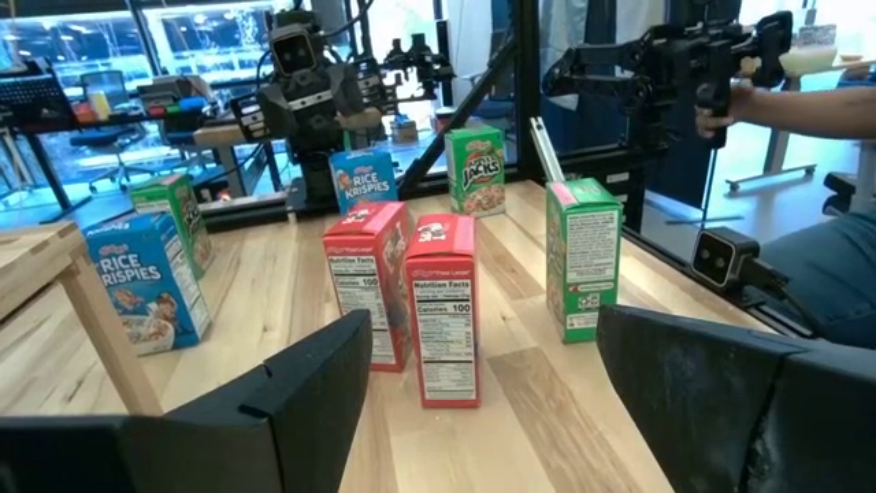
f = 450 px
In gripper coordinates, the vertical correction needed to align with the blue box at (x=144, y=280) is 105 millimeters down.
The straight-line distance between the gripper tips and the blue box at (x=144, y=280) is 400 millimeters.
